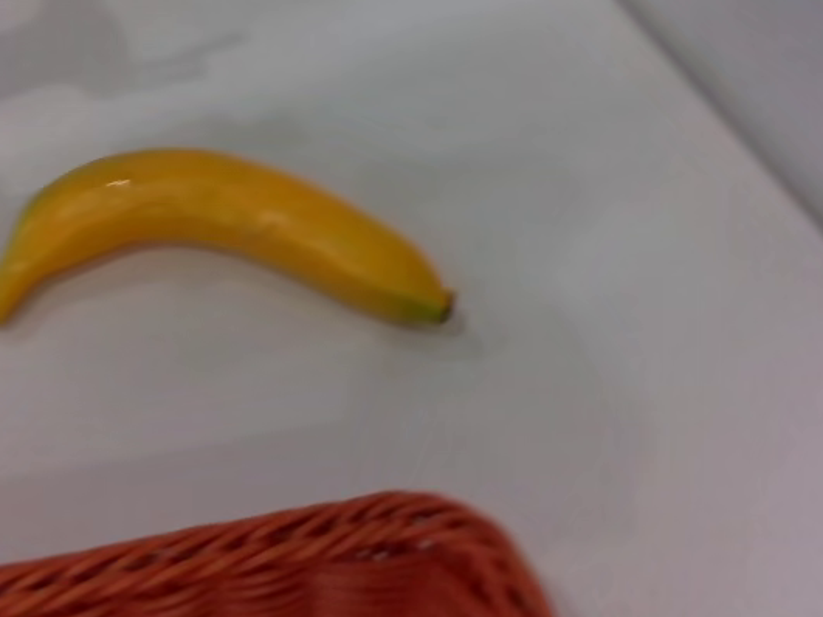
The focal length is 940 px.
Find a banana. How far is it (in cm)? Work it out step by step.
Position in the image: (211, 228)
Opposite edges: (10, 237), (405, 237)
Span in the image = 405 − 10 = 395 px
Real span ≈ 15.5 cm
Distance from the camera = focal length × real span / span in the image = 940 × 15.5 / 395 = 36.9 cm
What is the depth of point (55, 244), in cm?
36.8
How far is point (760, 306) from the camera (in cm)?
39.2
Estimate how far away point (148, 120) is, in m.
0.44
